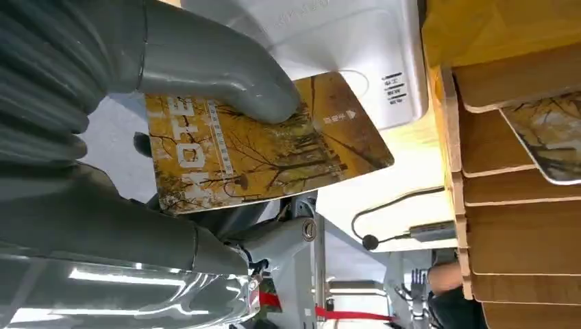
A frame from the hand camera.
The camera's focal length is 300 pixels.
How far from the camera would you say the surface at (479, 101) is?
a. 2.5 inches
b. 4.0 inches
b
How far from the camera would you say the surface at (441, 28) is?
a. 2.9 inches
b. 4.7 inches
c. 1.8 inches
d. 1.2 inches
b
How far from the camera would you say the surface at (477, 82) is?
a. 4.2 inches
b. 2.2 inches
a
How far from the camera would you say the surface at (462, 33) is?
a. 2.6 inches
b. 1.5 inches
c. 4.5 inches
c
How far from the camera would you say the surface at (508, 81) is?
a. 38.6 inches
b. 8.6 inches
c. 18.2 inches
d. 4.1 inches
d
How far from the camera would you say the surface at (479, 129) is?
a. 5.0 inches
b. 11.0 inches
a
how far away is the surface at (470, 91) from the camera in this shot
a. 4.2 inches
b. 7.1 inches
a
